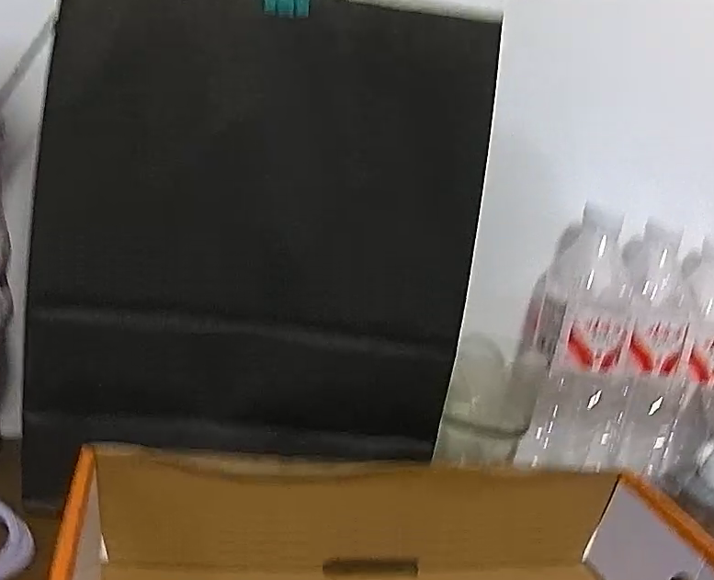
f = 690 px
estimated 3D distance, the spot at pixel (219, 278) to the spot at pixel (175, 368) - 5.8 cm
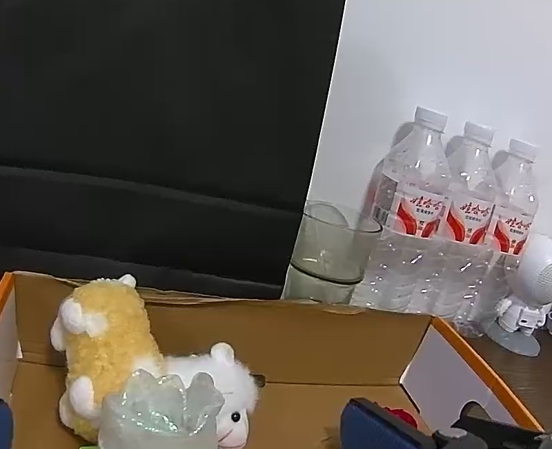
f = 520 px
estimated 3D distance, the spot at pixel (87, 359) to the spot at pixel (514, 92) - 52.2 cm
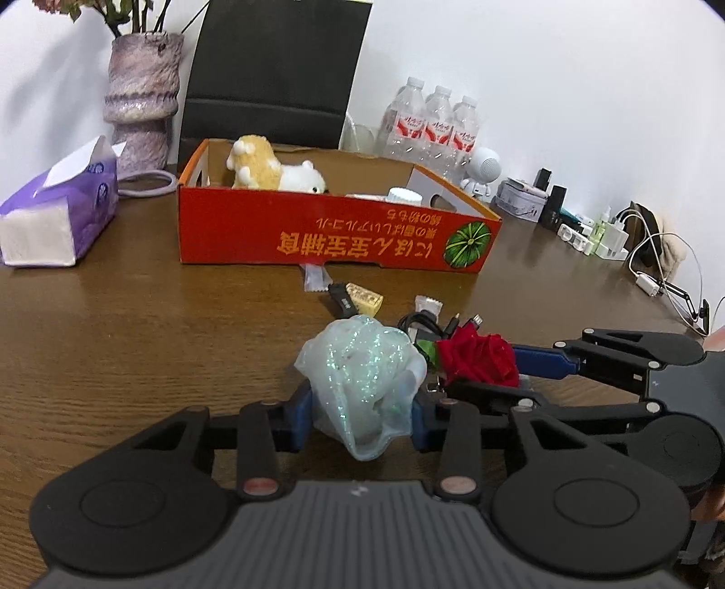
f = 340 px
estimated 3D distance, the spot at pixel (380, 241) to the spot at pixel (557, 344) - 18.9 cm
